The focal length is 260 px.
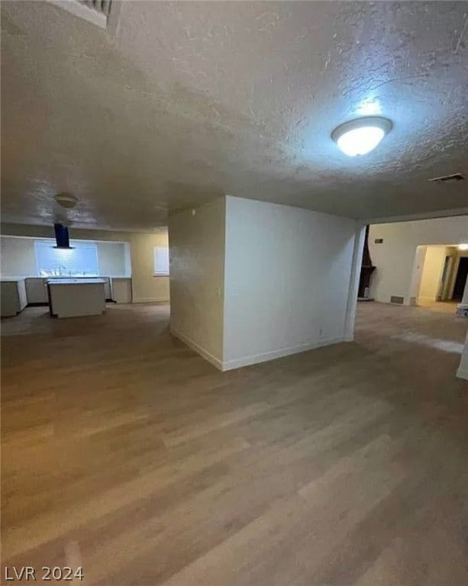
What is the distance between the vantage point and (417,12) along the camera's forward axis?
0.82 meters

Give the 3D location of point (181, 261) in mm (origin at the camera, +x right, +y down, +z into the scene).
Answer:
(-960, -578, 4703)

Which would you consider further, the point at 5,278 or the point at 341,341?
the point at 5,278

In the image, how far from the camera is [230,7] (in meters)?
0.82

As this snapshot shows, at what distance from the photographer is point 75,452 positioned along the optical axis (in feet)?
6.72

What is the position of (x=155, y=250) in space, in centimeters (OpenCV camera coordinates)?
(-260, -140, 852)

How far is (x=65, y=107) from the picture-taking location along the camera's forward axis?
4.58ft

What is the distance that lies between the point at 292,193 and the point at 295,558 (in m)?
3.09

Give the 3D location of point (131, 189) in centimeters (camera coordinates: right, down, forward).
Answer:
(-123, -124, 309)

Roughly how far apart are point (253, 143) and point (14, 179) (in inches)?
107

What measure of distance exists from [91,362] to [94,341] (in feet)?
3.41

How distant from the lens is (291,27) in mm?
888

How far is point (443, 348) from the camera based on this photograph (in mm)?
4715

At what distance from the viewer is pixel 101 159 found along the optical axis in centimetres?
212

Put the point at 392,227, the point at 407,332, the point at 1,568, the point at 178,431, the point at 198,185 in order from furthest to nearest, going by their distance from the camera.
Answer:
the point at 392,227 → the point at 407,332 → the point at 198,185 → the point at 178,431 → the point at 1,568

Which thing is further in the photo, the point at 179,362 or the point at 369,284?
the point at 369,284

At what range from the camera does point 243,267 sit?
3.53m

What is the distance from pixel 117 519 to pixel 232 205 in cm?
309

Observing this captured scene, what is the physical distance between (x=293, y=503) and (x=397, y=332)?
5188 millimetres

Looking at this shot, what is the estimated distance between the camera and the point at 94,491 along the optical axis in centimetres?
170

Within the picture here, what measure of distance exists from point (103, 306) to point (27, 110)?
6.05m

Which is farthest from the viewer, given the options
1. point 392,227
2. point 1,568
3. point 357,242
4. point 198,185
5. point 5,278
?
point 392,227

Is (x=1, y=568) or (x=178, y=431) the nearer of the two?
(x=1, y=568)
